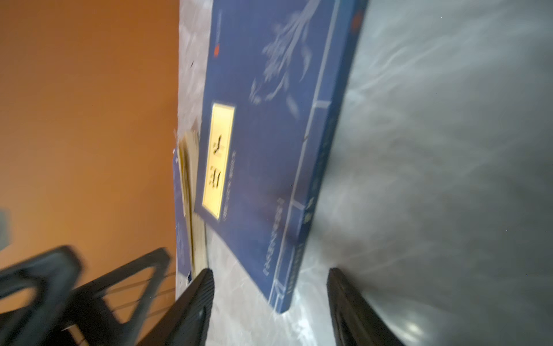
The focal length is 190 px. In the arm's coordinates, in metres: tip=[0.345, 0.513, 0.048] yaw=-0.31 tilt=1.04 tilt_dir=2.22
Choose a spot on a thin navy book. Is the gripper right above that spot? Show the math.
Thin navy book: at (269, 135)
Going straight down, the gripper lands at: (307, 263)
Error right in the image ≈ -0.018 m
Error up in the image ≈ 0.071 m
Image right, in the arm's axes = (cos(yaw), sin(yaw)) = (cos(-0.31), sin(-0.31)) = (0.952, -0.305)
Image up, in the arm's axes = (-sin(yaw), cos(yaw)) = (0.305, 0.952)
Move = error right * image right + error up * image up = -0.018 * (0.952, -0.305) + 0.071 * (0.305, 0.952) = (0.005, 0.073) m
New position = tip + move = (0.345, 0.513) + (0.005, 0.073) = (0.350, 0.586) m
Distance to move = sqrt(0.005^2 + 0.073^2) = 0.073 m
Lined up (within 0.02 m)? 0.073 >= 0.02, so no
